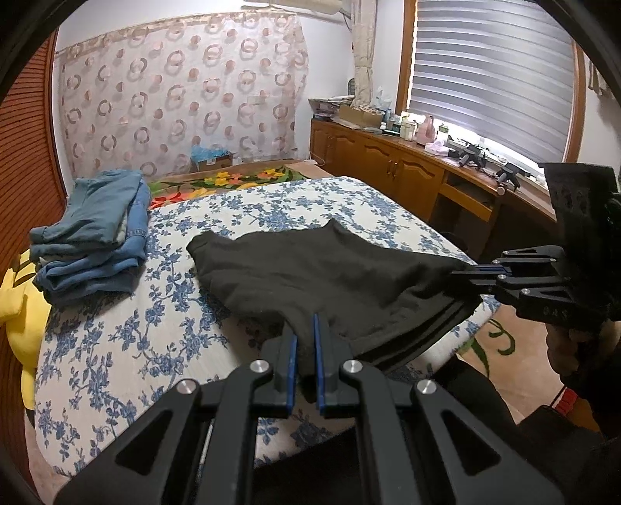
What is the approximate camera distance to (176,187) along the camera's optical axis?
118.4 cm

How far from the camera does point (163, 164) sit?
171.2 cm

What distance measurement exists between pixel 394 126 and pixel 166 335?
6.784ft

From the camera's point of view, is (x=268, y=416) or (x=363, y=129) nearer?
(x=268, y=416)

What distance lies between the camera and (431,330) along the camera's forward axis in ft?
0.51

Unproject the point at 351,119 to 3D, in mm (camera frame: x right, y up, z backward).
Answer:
(362, 1170, -1739)

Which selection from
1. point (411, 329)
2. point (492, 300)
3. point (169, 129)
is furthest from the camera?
point (169, 129)

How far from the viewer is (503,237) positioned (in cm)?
64.8

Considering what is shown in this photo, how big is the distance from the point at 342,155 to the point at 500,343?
1878 millimetres

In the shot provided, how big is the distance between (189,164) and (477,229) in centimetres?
236.0

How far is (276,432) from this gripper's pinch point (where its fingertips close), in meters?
0.11

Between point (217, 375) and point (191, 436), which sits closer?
point (191, 436)

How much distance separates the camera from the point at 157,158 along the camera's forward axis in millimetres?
1651

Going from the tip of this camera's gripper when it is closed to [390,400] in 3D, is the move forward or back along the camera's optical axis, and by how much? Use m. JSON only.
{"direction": "back", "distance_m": 0.071}

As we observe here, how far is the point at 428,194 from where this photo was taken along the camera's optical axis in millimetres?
1292

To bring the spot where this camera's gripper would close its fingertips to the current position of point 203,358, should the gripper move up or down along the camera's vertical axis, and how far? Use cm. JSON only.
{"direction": "down", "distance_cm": 6.2}

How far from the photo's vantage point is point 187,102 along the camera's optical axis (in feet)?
4.95

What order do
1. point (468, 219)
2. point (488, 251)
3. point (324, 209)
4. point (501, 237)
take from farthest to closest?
point (468, 219), point (488, 251), point (501, 237), point (324, 209)

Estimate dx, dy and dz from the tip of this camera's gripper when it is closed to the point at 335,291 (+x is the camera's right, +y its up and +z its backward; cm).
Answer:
(2.5, 0.5, -8.4)

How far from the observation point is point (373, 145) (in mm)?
1583

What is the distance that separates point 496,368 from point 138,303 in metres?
0.73

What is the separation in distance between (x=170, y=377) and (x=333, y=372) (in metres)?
0.19

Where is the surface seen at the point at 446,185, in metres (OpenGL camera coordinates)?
(0.799, 0.420, -1.158)

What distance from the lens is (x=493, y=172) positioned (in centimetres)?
111.3

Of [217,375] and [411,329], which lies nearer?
[411,329]

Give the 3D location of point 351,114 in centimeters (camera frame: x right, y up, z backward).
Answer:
(36.6, 119.9, -171.3)

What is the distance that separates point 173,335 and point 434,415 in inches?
9.65
